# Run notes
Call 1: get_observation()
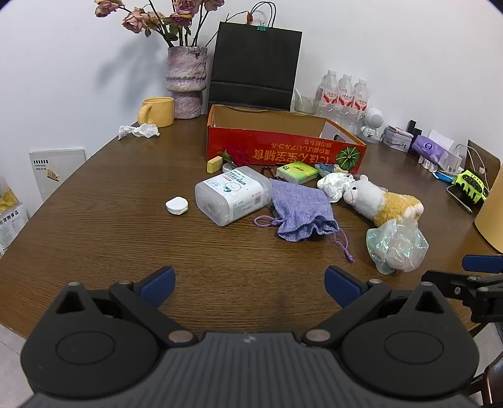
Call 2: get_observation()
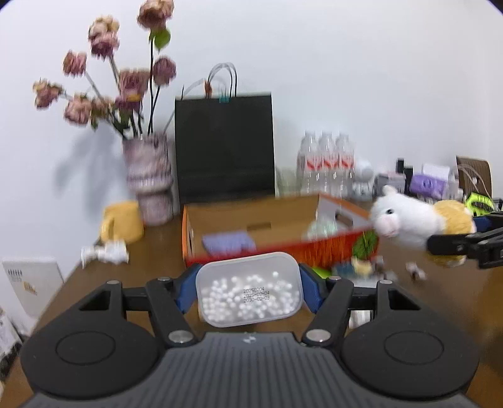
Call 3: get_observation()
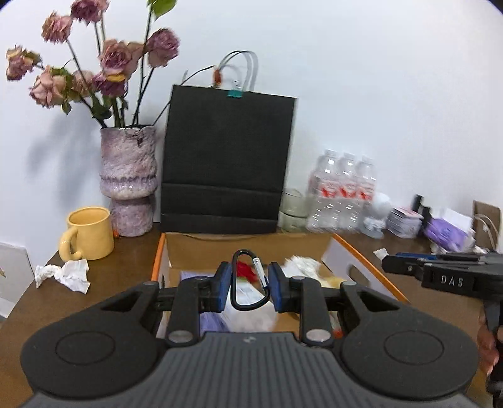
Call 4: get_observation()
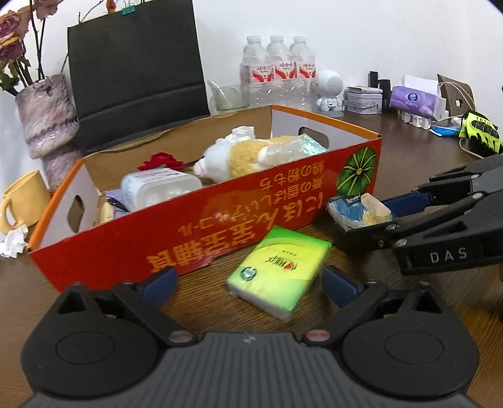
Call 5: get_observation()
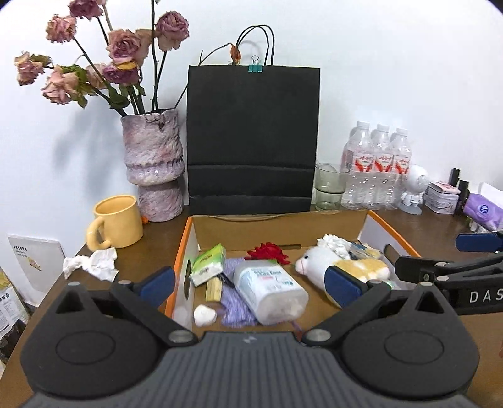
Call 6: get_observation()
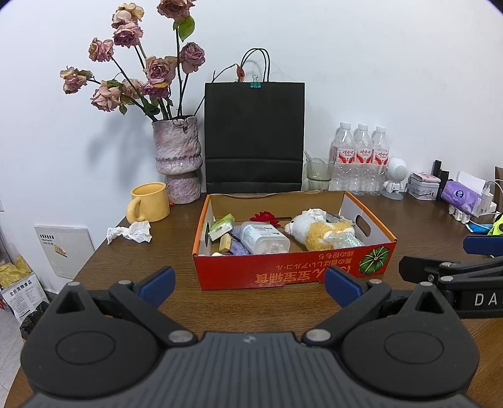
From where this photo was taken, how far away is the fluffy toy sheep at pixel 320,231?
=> 40.1 cm
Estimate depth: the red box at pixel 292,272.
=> 34.3 cm
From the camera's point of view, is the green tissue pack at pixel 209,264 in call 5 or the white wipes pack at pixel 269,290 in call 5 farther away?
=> The green tissue pack
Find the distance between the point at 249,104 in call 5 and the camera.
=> 41.0 cm
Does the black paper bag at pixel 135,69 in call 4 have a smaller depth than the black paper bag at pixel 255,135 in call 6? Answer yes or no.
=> Yes
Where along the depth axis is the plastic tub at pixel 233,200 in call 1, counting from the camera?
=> 27.6 cm
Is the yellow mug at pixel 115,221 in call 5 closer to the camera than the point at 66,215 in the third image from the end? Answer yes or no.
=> No
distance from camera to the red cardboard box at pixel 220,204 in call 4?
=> 15.8 cm
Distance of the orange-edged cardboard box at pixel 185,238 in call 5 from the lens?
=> 31.8 cm
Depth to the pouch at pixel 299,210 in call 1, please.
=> 29.2 cm
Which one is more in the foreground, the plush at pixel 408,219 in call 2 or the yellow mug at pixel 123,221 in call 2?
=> The plush
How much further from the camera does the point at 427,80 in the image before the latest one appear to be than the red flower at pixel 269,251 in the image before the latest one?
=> 12.8 cm
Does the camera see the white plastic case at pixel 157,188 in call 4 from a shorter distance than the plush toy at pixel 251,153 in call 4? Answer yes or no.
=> Yes
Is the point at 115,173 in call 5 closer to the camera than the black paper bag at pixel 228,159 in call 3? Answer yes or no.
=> No
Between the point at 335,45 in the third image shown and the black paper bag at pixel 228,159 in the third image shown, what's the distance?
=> 44.4 cm
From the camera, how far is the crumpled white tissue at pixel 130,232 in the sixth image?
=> 48.8 cm
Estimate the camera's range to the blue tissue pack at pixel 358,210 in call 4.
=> 18.5 cm
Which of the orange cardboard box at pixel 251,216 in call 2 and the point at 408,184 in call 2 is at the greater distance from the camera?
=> The point at 408,184 in call 2
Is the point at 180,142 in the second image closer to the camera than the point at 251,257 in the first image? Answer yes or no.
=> No
